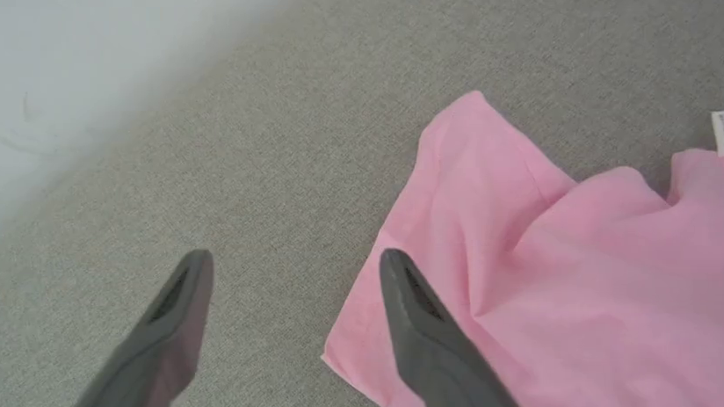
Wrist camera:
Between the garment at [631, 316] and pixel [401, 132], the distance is 6.3 in.
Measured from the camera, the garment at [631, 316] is 7.6 in away.
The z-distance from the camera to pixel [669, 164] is 10.3 in.
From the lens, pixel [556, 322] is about 7.9 in away.
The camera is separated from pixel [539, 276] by 8.5 in.
